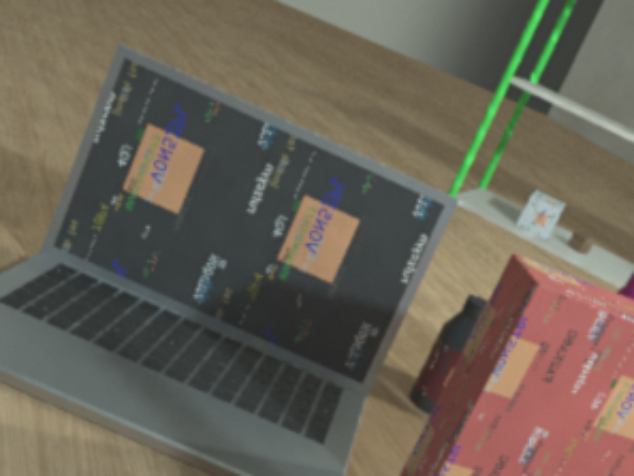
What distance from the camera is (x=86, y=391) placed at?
626mm

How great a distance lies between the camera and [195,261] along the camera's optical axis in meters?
0.800

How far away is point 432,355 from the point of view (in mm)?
840

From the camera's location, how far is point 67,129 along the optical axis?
123.7 centimetres

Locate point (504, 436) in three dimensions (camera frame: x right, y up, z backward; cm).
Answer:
(12.5, -13.2, -59.8)

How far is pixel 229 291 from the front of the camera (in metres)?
0.799

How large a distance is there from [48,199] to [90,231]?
7.32 inches

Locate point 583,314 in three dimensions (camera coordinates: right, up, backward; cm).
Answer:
(16.9, -4.9, -57.4)

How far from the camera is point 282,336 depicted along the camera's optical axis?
798 mm

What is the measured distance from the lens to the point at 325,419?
0.721 meters

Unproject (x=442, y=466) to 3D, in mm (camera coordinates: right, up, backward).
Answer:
(84, -153, -602)

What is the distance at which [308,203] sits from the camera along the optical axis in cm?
78.6

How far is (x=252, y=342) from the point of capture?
0.802 meters
